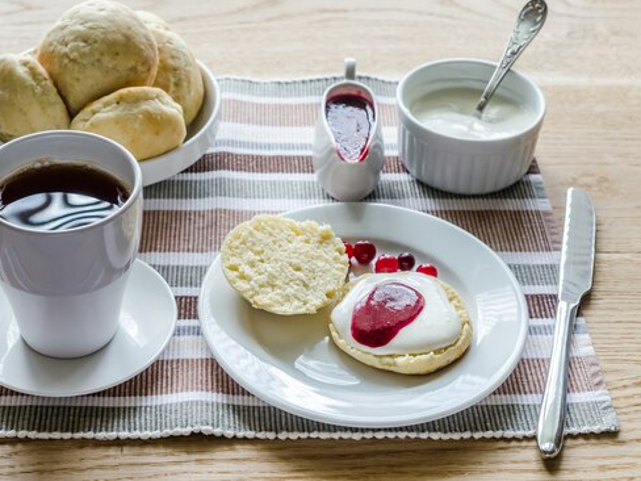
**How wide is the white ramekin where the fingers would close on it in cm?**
The span of the white ramekin from edge to edge is 10 cm.

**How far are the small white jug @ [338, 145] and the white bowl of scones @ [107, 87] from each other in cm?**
The distance of the small white jug @ [338, 145] from the white bowl of scones @ [107, 87] is about 16 cm.

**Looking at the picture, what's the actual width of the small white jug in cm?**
A grasp on the small white jug requires a jaw opening of about 5 cm.

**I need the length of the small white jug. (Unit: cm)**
Measured end to end, the small white jug is approximately 10 cm.

